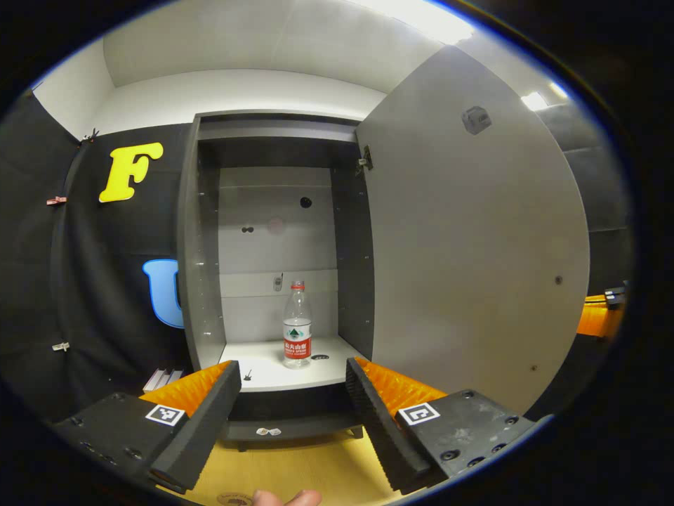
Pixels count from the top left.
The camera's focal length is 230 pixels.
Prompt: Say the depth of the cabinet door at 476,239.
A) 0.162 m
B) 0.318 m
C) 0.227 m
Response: C

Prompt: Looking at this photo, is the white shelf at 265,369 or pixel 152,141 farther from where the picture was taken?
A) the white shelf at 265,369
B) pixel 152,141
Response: B

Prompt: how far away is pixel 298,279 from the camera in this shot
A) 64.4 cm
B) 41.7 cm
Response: A

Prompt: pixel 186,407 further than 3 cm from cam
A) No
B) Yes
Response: B

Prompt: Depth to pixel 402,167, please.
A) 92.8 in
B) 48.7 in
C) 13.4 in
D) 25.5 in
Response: C

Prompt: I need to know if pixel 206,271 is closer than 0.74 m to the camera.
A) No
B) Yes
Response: B

